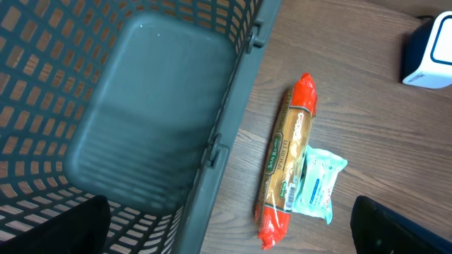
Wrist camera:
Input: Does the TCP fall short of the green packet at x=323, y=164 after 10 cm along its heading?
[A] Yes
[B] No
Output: [A]
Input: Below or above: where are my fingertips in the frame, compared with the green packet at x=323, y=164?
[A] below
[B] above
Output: [A]
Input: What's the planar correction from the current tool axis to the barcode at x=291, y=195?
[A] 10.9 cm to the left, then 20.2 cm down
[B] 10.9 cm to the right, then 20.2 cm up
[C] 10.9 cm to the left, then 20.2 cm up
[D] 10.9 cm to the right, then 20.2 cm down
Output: [D]
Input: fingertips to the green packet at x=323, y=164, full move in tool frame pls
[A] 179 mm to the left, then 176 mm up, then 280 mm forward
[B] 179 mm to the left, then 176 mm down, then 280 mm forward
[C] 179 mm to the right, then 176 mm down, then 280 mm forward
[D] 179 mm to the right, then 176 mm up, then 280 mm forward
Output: [C]
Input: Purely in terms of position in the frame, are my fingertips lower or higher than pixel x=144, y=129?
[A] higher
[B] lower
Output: [B]
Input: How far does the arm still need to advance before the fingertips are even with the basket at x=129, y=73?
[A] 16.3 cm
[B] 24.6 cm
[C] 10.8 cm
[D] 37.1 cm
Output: [D]
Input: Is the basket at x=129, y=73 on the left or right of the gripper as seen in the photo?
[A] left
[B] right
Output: [A]
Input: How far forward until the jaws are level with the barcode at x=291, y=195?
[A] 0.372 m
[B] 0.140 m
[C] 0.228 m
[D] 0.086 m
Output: [C]
